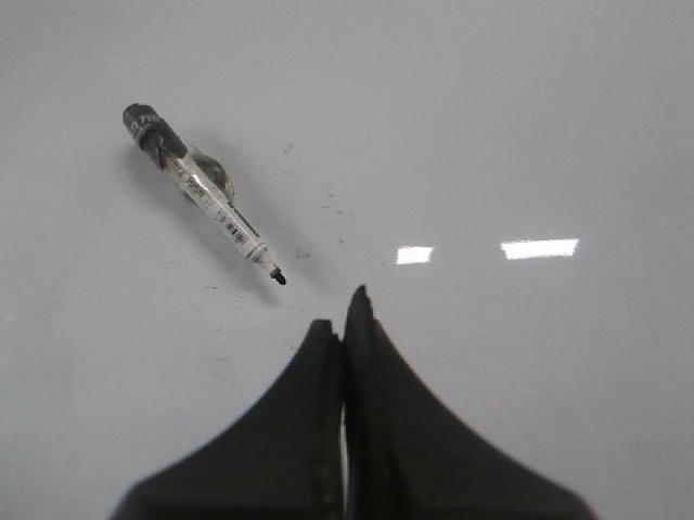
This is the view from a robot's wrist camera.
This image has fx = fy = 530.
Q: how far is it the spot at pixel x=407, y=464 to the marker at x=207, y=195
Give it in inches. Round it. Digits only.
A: 11
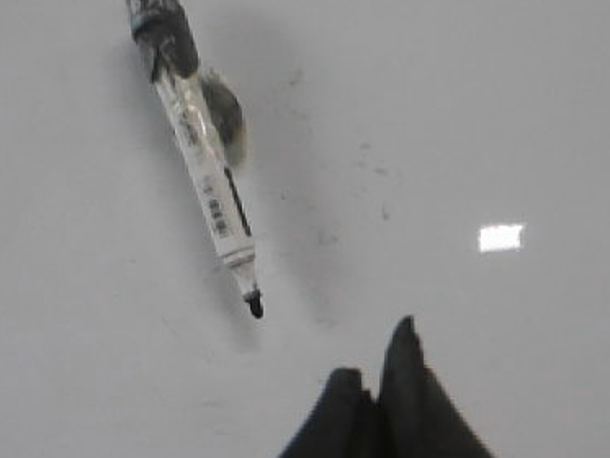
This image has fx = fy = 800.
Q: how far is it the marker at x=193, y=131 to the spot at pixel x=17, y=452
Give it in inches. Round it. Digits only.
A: 6
